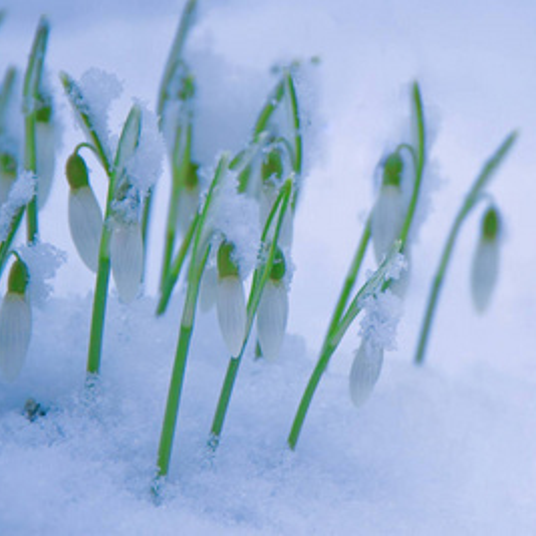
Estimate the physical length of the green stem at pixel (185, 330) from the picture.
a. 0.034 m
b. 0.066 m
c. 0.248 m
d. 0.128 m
b. 0.066 m

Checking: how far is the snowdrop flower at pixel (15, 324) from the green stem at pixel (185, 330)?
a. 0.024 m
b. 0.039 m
b. 0.039 m

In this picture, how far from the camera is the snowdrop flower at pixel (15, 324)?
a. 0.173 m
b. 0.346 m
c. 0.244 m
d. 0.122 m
c. 0.244 m

